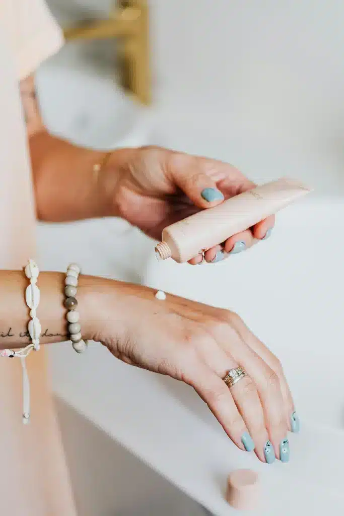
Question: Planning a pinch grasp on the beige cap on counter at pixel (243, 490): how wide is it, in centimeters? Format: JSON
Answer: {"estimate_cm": 2.2}

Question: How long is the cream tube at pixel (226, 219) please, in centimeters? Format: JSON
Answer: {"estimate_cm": 12.2}

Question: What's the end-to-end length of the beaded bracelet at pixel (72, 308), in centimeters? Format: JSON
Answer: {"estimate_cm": 6.1}

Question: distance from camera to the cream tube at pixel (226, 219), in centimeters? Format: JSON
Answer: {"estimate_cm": 61.1}

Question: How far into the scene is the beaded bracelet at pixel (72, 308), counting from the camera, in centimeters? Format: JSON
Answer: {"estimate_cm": 55.6}

